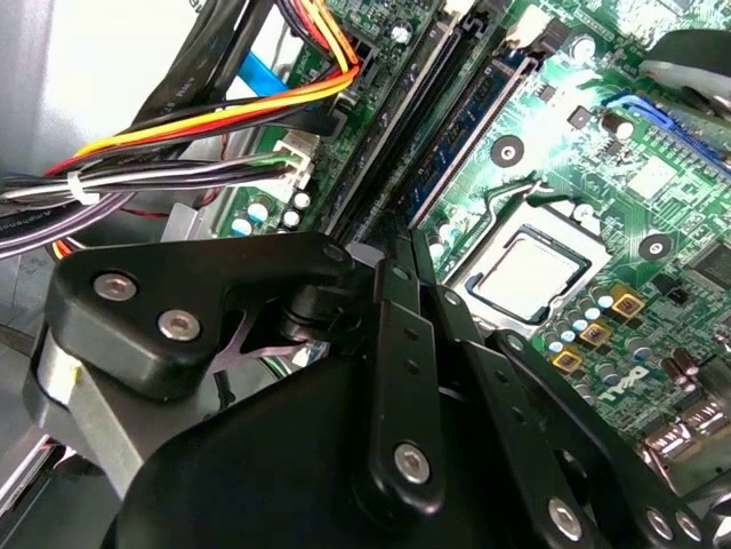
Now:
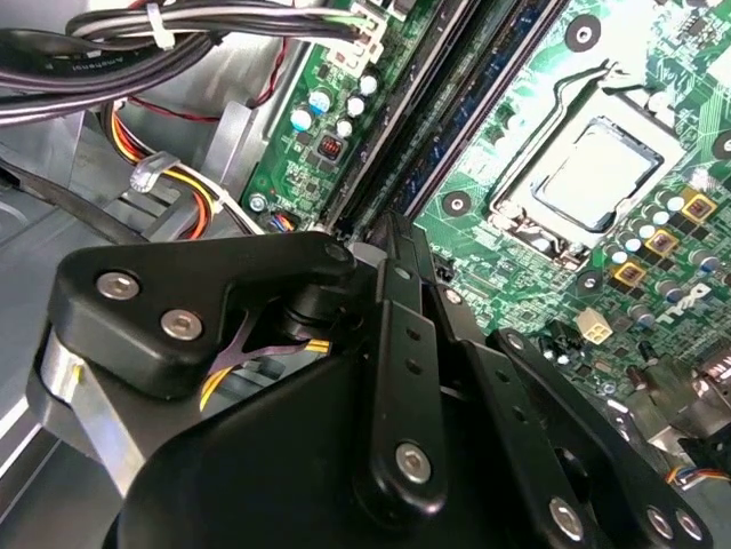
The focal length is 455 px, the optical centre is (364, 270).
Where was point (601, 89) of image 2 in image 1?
[526, 202]
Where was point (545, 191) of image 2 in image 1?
[480, 288]
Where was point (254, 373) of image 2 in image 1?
hidden
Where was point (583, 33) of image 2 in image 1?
[507, 151]
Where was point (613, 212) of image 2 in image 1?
[547, 307]
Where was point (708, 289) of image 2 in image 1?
[646, 371]
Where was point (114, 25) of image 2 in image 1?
[37, 193]
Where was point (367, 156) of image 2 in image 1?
hidden
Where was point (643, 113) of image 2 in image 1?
[569, 222]
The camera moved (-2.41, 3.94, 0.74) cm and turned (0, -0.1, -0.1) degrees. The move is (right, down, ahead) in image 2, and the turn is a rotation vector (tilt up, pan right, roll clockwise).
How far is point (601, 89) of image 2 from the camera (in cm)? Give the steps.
Same point in image 1: (526, 202)
Lens distortion: small
Corrected for the turn = (526, 202) rotated by (0, 0.1, 0.1) degrees = (527, 202)
Parallax in y = 202 - 89 = 113 px
Pixels from centre = 202 - 270 = -68 px
Depth = (focal length * move down - pixels from centre * move ahead) / parallax = (455 * 3.94 - (-68) * 0.74) / 113 = (1792.7 - (-50.32)) / 113 = 1843.02 / 113 = 16.3 cm
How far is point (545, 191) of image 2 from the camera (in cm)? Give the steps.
Same point in image 1: (480, 288)
Lens distortion: small
Corrected for the turn = (480, 288) rotated by (0, 0.1, 0.1) degrees = (481, 288)
Parallax in y = 288 - 191 = 97 px
Pixels from centre = 288 - 270 = 18 px
Depth = (focal length * move down - pixels from centre * move ahead) / parallax = (455 * 3.94 - 18 * 0.74) / 97 = (1792.7 - 13.32) / 97 = 1779.38 / 97 = 18.3 cm
